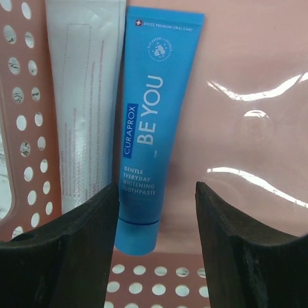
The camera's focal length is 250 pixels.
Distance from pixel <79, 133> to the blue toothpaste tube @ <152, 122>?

About 4.4 centimeters

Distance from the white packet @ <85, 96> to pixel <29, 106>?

About 3.1 centimeters

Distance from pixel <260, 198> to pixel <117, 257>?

About 11.1 centimeters

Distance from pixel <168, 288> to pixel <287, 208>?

About 10.0 centimeters

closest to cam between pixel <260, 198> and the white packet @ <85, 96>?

The white packet @ <85, 96>

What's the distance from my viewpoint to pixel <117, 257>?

About 18.4 centimeters

